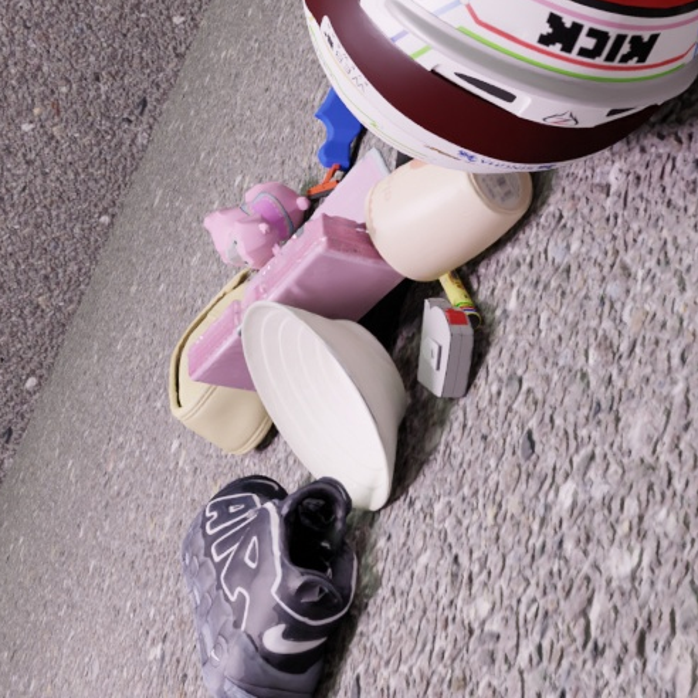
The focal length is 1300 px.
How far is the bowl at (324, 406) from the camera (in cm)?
97.0
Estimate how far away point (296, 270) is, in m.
0.99
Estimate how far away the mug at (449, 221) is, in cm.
93.9
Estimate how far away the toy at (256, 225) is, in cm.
141.9
